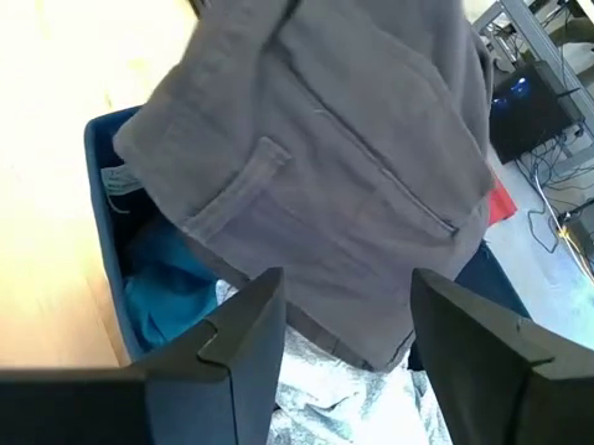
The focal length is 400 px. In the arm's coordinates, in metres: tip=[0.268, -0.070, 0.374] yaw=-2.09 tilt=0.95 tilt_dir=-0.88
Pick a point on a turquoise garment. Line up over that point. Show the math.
Turquoise garment: pixel (170, 284)
Where the gripper would land: (155, 405)
Error right in the image ~ -0.024 m (measured parallel to the ground, though from here the point appears right of the landing spot)
Error up in the image ~ 0.070 m
Image right, in the arm's axes = (cos(yaw), sin(yaw)) = (cos(-2.09), sin(-2.09)) = (-0.496, -0.868)
Image up, in the arm's axes = (-sin(yaw), cos(yaw)) = (0.868, -0.496)
Move = error right * image right + error up * image up = -0.024 * (-0.496, -0.868) + 0.070 * (0.868, -0.496) = (0.073, -0.014) m
Goal = tip + move = (0.268, -0.070) + (0.073, -0.014) = (0.341, -0.084) m
Length of the move = sqrt(0.073**2 + (-0.014)**2) = 0.074 m
Lined up before moving (within 0.02 m)? 0.074 >= 0.02, so no
